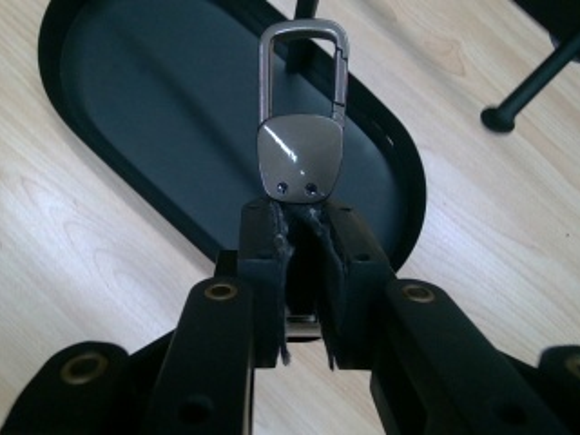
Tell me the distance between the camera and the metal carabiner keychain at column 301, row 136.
Close to 4.1 inches.

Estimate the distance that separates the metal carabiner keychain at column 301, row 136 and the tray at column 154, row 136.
It comes to 8.1 inches.

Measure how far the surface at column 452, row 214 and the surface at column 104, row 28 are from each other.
roughly 11.5 inches

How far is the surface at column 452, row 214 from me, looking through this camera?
The camera is 11.8 inches from the surface at column 452, row 214.

